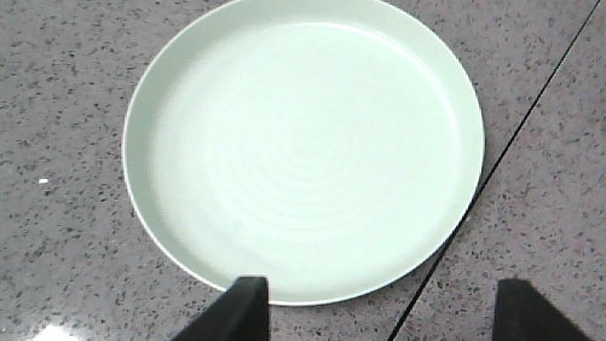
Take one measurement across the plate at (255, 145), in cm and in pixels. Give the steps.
Physical size ~ 18.4 cm
Edge pixels: (123, 145), (483, 145)
Apparent size = 483 - 123 = 360 px
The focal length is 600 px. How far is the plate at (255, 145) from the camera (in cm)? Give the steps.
Depth = focal length * physical size / apparent size = 600 * 18.4 / 360 = 30.7 cm
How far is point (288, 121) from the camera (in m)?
0.34
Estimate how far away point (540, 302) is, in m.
0.10
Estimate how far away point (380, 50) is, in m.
0.36
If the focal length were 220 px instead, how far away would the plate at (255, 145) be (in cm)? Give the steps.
Depth = focal length * physical size / apparent size = 220 * 18.4 / 360 = 11.2 cm
